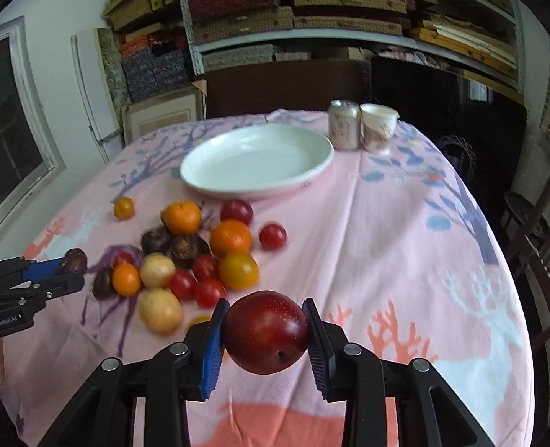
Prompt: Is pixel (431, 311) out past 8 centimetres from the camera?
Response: yep

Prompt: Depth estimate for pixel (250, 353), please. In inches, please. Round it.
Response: 3 inches or so.

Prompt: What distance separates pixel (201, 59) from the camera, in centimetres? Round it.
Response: Around 106 centimetres.

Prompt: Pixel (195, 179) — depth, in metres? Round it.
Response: 0.37 metres from the camera.

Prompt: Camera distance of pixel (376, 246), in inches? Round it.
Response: I'd estimate 9 inches.

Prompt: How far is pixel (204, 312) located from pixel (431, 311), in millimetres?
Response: Around 217 millimetres.

